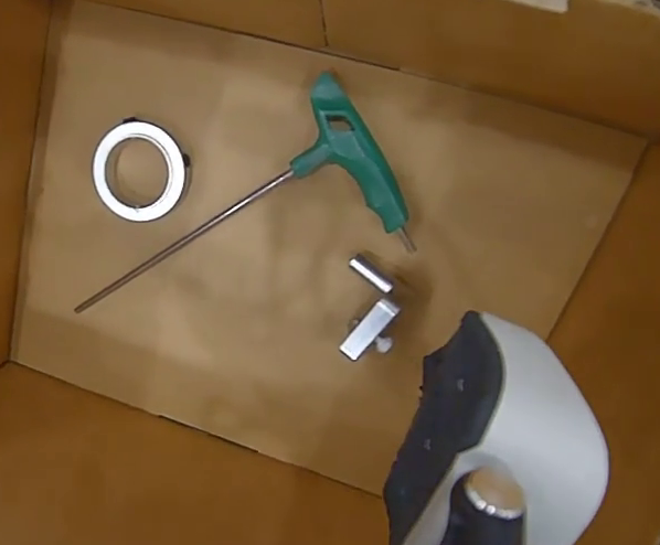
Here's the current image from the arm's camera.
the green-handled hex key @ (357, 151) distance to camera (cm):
25.9
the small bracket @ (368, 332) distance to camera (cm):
26.4
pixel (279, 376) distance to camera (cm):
29.8
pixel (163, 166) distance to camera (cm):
27.3
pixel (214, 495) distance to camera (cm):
26.1
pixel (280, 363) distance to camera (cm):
29.6
